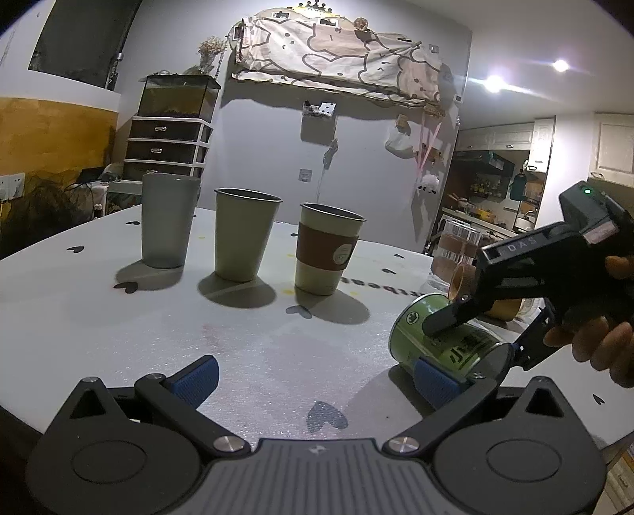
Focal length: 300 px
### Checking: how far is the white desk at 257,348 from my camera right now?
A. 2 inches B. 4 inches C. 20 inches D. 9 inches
D

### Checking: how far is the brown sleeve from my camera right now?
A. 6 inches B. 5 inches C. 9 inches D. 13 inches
D

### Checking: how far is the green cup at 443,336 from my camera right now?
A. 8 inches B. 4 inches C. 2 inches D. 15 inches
A

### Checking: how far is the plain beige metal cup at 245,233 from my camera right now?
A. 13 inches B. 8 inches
A

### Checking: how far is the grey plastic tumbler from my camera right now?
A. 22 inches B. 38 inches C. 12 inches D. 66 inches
C

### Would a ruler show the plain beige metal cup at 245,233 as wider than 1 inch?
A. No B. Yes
B

